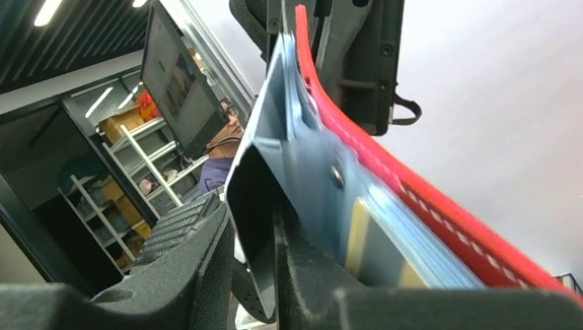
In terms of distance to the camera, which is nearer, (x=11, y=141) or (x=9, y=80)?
(x=9, y=80)

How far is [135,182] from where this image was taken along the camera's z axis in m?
4.292

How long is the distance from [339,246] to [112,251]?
482.8 cm

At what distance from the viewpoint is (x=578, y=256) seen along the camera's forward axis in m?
0.647

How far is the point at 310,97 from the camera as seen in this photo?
125mm

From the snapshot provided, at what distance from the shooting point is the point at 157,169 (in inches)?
166.36

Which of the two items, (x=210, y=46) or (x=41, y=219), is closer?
(x=210, y=46)

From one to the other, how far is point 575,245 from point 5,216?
4211 millimetres

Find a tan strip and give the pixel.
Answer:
(360, 234)

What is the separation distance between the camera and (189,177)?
4443 mm

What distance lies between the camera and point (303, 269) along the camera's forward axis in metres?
0.089

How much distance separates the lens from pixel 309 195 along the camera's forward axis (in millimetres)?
122

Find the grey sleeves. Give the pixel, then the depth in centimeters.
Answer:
(322,171), 11.9 centimeters

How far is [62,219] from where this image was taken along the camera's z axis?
4237 millimetres

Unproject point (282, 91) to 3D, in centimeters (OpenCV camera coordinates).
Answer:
(-0.3, -2.2, 13.0)

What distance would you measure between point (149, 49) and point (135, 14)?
4038 millimetres

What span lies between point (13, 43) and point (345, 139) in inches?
161.70

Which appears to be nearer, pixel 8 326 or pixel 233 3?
pixel 8 326

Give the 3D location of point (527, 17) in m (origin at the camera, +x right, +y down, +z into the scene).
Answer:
(0.292, -0.182, 0.546)
